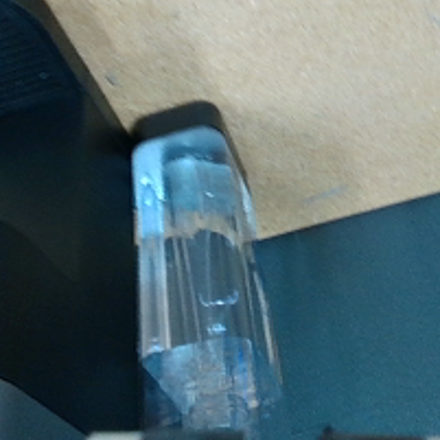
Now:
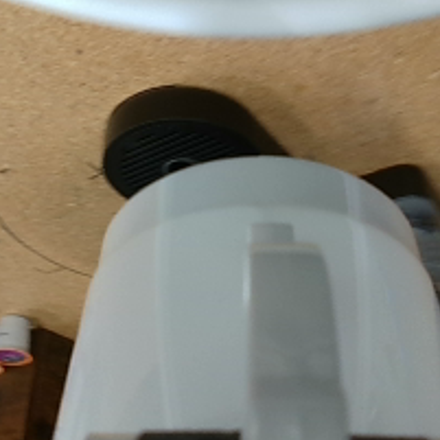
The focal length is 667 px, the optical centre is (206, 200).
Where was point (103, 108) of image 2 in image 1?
out of view
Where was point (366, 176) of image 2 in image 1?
[167, 111]
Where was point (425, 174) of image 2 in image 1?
[221, 115]
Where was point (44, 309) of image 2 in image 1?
out of view
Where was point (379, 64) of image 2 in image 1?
out of view
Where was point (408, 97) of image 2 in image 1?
[208, 15]
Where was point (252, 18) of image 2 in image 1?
out of view
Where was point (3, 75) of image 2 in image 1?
out of view
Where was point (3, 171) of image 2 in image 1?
out of view
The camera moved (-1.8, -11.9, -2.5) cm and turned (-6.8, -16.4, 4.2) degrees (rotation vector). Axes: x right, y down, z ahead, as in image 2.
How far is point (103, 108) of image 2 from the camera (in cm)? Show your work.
In image 1: out of view, so can't triangulate
Depth by eye ≈ 47.6 cm
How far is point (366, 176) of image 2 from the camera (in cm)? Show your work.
In image 1: (167, 111)
Lens distortion: small
With the camera's turn undone = (167, 111) rotated by (6.8, 16.4, -4.2) degrees = (352, 21)
Disparity in y = 21 − 176 = -155 px
Pixels from centre = 21 − 200 = -179 px
Depth = (focal length × move down − pixels from centre × move ahead) / disparity = (667 × (-11.9) − (-179) × (-2.5)) / (-155) = (-7937.3 − 447.5) / (-155) = -8384.8 / (-155) = 54.1 cm
